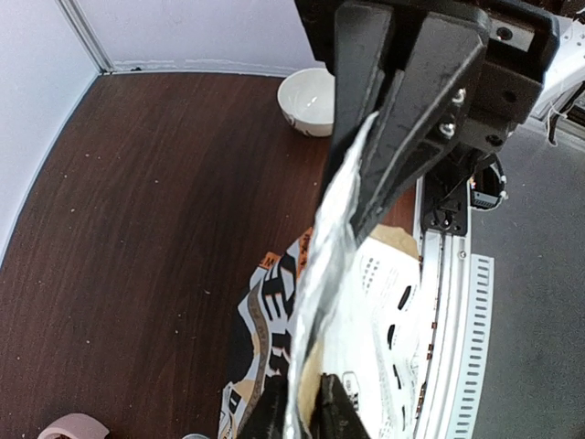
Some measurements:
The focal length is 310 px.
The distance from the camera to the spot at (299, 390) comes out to 6.9 centimeters.
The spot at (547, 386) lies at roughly 30.3 centimeters from the camera.
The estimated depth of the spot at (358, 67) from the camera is 8.5 centimeters.
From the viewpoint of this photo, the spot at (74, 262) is 39.6 centimeters away.
